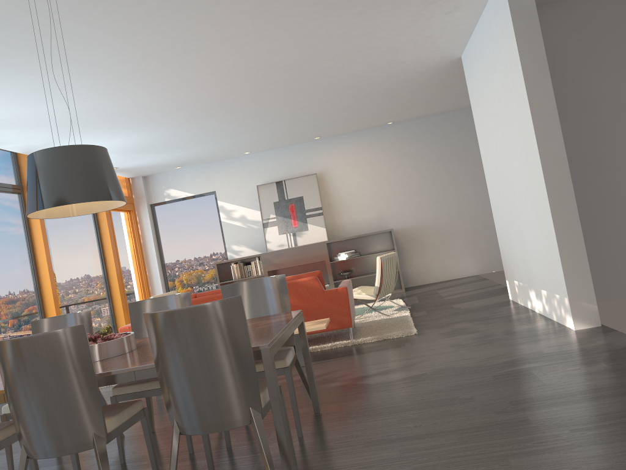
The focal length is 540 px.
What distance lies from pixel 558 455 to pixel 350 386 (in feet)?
6.45

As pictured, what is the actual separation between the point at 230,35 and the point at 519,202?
10.8 ft

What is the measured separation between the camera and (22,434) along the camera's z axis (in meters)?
2.55

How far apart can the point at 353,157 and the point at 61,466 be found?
7.98 m

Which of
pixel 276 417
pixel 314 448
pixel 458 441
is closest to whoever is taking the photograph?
pixel 276 417

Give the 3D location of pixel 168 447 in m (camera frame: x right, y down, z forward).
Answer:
(-0.95, 1.43, 3.58)

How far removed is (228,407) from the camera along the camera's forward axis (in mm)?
2416

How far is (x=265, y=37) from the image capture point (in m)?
5.13

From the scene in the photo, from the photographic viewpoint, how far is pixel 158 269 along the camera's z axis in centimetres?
1087

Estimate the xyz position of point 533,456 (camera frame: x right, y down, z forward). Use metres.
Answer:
(1.00, 1.02, 2.45)

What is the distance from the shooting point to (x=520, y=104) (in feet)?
16.1

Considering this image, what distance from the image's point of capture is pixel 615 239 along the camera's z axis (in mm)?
5574

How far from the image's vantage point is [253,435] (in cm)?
348

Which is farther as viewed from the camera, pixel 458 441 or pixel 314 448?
pixel 314 448

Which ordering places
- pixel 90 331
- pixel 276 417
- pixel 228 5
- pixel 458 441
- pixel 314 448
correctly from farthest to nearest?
pixel 228 5 → pixel 90 331 → pixel 314 448 → pixel 458 441 → pixel 276 417

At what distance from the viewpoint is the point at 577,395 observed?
311 centimetres

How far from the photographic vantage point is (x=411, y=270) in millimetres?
10425

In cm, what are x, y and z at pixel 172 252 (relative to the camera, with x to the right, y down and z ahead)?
(-286, 45, 1105)

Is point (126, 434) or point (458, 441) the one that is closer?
point (458, 441)

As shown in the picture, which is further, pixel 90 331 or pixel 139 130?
pixel 139 130

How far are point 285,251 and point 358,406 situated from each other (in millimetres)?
6457

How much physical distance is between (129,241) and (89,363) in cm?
846

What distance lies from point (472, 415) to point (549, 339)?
68.2 inches
